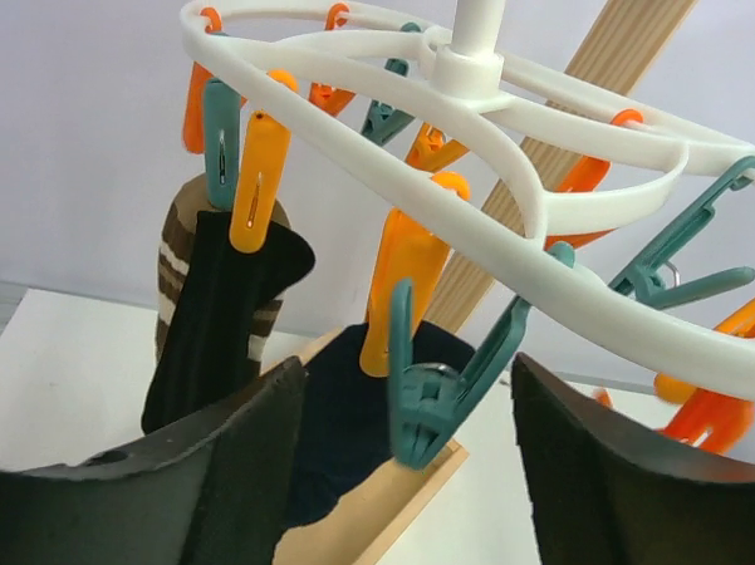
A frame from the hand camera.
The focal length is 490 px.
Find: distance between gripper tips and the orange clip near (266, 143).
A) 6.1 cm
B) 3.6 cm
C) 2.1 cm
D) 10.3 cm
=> D
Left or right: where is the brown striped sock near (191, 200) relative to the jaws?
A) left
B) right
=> A
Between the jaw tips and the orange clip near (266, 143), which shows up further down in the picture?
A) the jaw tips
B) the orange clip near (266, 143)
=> A
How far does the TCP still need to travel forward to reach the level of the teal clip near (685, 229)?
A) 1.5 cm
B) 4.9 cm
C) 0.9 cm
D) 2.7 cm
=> B
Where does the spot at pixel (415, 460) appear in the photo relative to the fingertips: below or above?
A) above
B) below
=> B
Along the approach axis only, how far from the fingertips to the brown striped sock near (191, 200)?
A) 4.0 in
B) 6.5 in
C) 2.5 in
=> A
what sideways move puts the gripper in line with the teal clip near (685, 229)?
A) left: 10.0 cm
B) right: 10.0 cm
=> B
